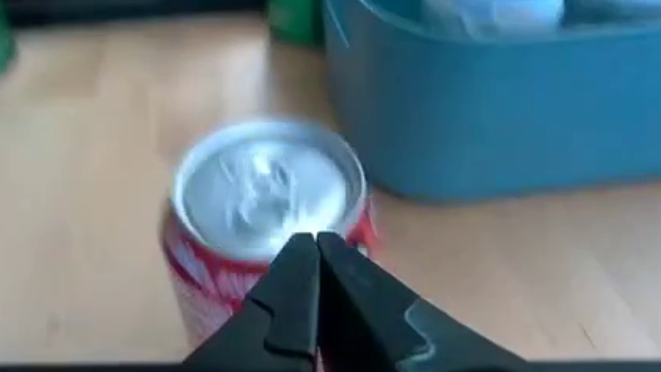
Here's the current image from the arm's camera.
Q1. Which is the closer of the two, pixel column 410, row 320 or pixel column 382, row 231?
A1. Pixel column 410, row 320

Q2. what depth is pixel column 131, row 262 at
Roughly is fine. Say it as you would aloud.
A2. Twenty-six centimetres

Q3. How far does pixel column 277, row 305 lie from the point of view of this shot? Roughly is fine. Say it as you would aloud.
A3. Seven centimetres

Q4. From where this photo was taken, how far away is pixel column 454, row 207? Roughly is fine. Say it as you would aloud.
A4. Thirty-one centimetres

Q5. what is distance of pixel column 76, row 87 to the camera
Roughly is fine. Say it as you would aloud.
A5. Thirty-seven centimetres

Q6. Estimate depth: pixel column 93, row 289. Roughly is fine. Say it as you would aloud.
A6. Twenty-five centimetres

